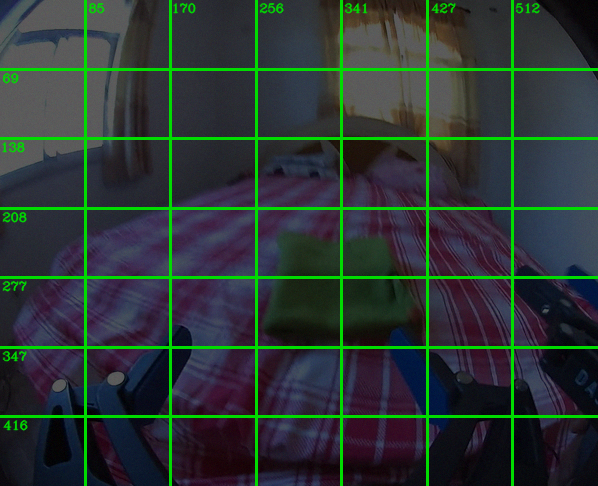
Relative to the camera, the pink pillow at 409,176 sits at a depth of 1.461 m.
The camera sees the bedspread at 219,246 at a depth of 0.502 m.
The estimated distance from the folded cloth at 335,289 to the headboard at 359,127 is 1.868 m.
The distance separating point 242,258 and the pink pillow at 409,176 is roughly 1.413 m.
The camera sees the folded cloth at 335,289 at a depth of 0.302 m.
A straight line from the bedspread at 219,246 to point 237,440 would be 0.407 m long.
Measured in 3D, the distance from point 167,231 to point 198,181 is 1.631 m.
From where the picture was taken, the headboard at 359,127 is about 1.793 m away.
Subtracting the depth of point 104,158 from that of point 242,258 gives -0.652 m.
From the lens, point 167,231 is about 0.585 m away.
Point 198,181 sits 2.016 m from the camera.
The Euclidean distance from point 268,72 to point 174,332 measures 2.455 m.
